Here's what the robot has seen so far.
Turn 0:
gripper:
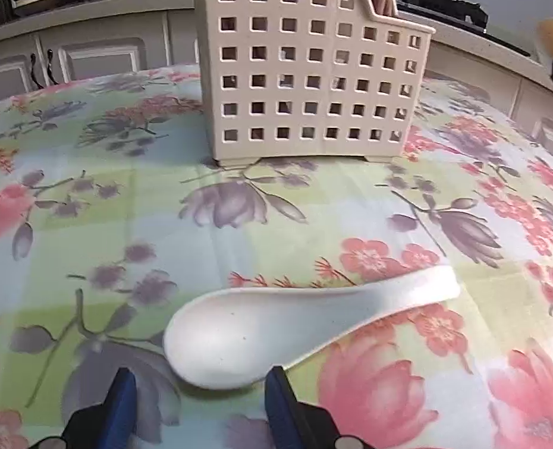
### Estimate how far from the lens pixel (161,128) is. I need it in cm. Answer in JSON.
{"result_cm": 28.4}

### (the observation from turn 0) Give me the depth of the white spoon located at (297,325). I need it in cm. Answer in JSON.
{"result_cm": 14.4}

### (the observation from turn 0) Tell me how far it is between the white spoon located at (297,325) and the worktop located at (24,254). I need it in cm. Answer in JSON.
{"result_cm": 14.8}

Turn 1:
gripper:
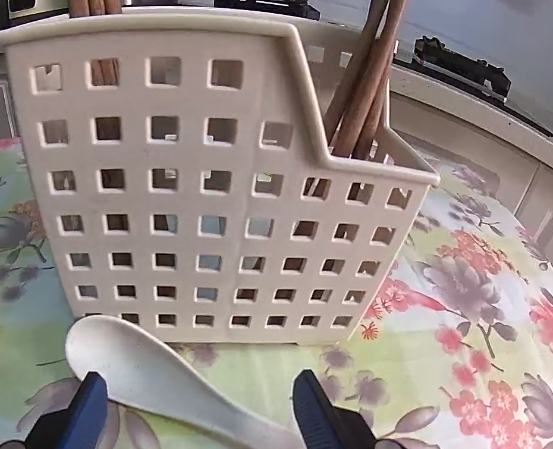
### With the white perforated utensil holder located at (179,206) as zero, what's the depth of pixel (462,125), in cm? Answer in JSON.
{"result_cm": 42.2}

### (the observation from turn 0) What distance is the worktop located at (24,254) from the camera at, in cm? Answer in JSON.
{"result_cm": 16.4}

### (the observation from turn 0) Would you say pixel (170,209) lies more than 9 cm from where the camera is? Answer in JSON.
{"result": true}

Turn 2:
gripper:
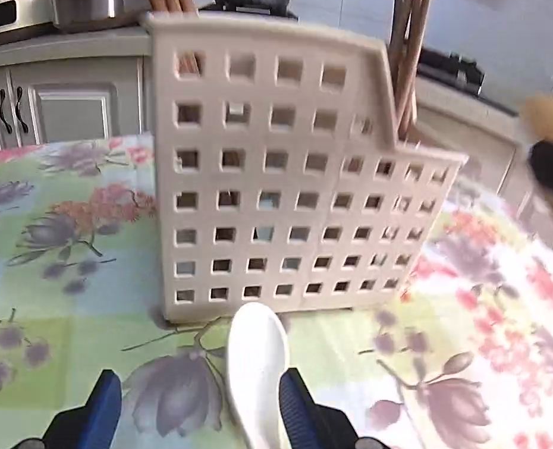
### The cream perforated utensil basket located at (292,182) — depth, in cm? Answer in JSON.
{"result_cm": 14.9}

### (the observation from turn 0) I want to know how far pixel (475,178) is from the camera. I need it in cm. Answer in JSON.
{"result_cm": 27.7}

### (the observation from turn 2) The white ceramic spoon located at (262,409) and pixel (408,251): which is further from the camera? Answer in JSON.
{"result": "pixel (408,251)"}

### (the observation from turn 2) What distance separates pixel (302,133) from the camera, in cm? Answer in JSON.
{"result_cm": 13.7}

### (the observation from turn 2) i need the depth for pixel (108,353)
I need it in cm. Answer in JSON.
{"result_cm": 15.9}

